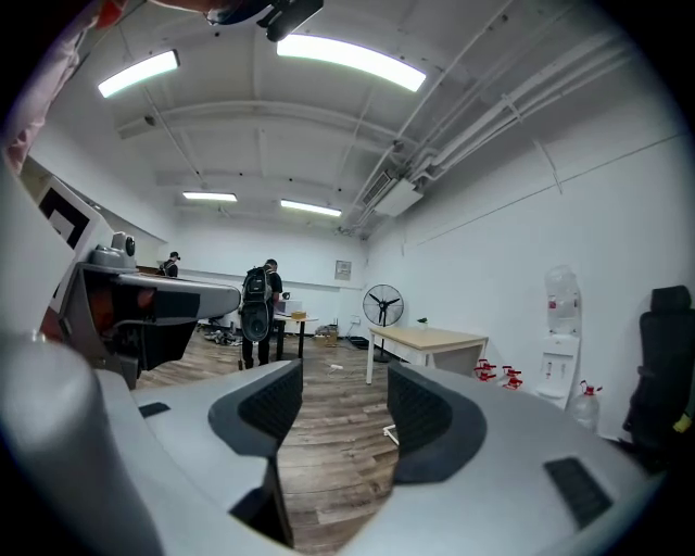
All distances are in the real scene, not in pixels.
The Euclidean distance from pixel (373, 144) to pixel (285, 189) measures 2.03 m.
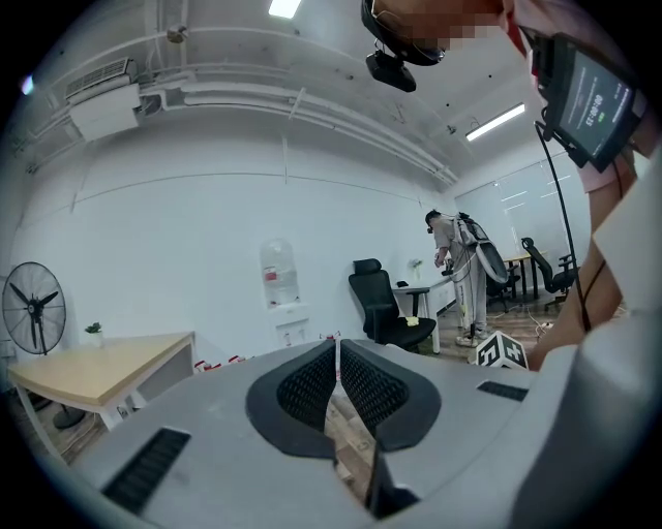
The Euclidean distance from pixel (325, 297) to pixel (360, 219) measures 1.02 m.
